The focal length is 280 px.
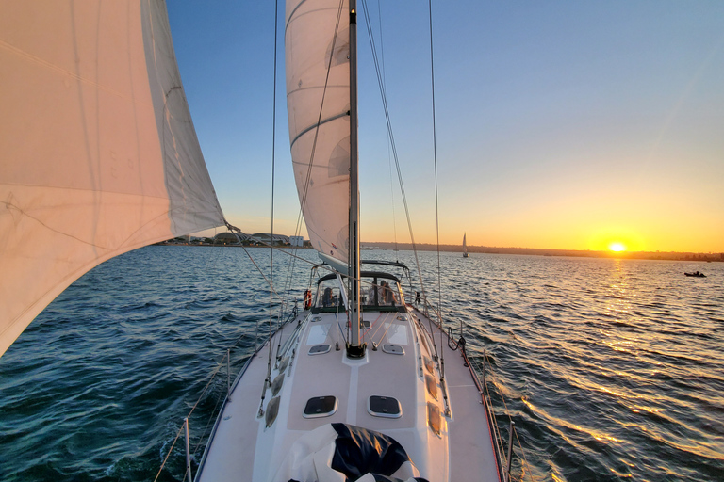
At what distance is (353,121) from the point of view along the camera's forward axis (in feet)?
16.4

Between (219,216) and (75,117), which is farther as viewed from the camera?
(219,216)

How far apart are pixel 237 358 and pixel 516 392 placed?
824cm

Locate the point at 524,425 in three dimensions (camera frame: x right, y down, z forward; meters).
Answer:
(3.60, 4.08, 6.16)

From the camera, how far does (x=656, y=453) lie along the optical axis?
18.1 ft

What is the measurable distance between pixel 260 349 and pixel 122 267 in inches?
1463

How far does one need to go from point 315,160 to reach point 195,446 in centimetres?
599

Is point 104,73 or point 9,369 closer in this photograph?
point 104,73

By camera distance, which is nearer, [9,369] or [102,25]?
[102,25]

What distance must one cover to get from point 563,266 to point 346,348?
94759mm

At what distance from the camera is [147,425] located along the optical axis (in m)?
5.62

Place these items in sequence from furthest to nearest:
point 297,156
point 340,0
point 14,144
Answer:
point 297,156
point 340,0
point 14,144

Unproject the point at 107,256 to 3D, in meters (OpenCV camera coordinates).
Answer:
(-1.93, 0.12, 2.12)

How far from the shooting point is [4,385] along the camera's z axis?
6754 mm

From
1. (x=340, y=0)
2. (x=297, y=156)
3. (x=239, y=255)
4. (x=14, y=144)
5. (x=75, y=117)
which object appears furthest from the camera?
(x=239, y=255)

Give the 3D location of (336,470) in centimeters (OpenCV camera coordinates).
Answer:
(-21, 188, 228)

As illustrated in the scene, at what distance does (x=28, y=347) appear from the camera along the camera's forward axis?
913 cm

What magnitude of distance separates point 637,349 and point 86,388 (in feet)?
60.6

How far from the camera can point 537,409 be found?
6793mm

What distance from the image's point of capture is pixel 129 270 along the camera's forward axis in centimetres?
3136

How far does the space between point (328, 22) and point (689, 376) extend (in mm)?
14720

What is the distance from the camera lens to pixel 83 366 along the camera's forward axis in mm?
7973

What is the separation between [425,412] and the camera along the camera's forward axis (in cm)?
371
